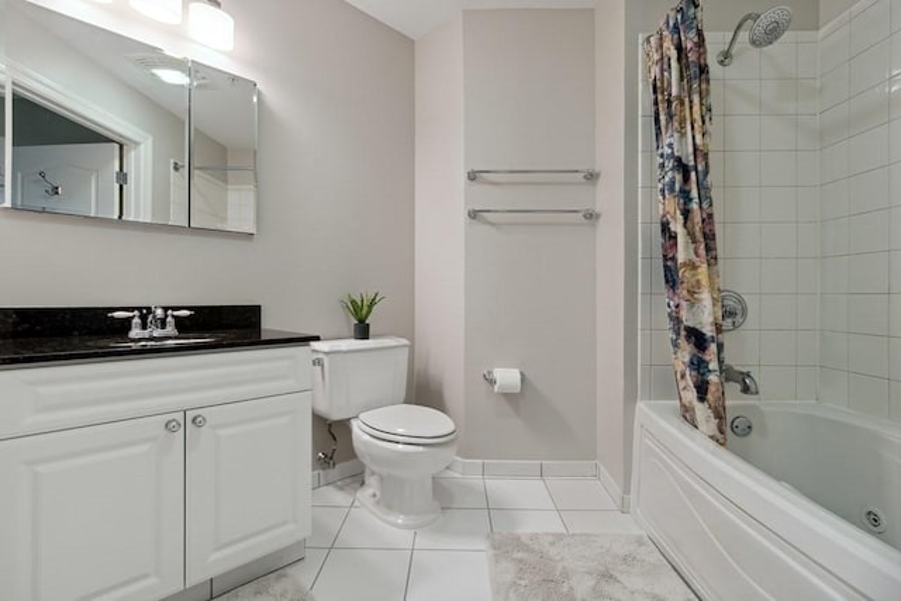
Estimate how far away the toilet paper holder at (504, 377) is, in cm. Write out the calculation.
Endpoints: (482, 377), (523, 377)
Real span ≈ 21.6 cm
Span in the image = 523 − 482 = 41 px
Focal length ≈ 400 px
Distance = focal length × real span ÷ span in the image = 400 × 21.6 ÷ 41 = 210.7 cm
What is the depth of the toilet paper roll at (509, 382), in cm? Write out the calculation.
Endpoints: (492, 377), (522, 377)
Real span ≈ 15.6 cm
Span in the image = 522 − 492 = 30 px
Distance = focal length × real span ÷ span in the image = 400 × 15.6 ÷ 30 = 208.0 cm
